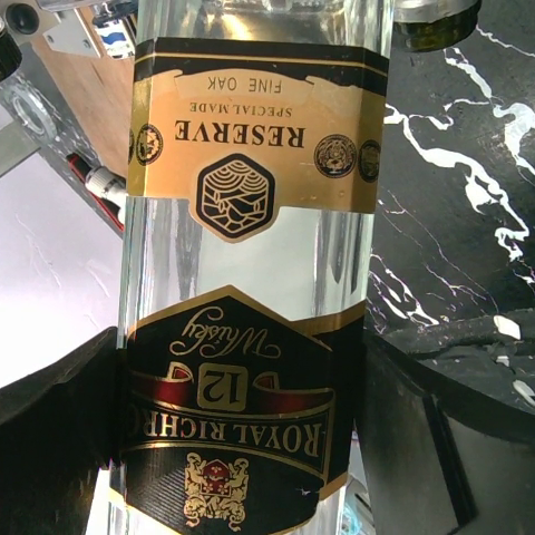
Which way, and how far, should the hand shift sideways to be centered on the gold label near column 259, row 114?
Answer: 5 millimetres to the right
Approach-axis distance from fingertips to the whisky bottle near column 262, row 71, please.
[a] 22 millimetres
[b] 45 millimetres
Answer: a
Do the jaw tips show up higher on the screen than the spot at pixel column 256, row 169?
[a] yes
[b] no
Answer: b
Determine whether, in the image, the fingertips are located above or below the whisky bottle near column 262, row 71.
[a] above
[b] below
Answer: b
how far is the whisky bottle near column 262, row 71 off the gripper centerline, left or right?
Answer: 6 millimetres to the right
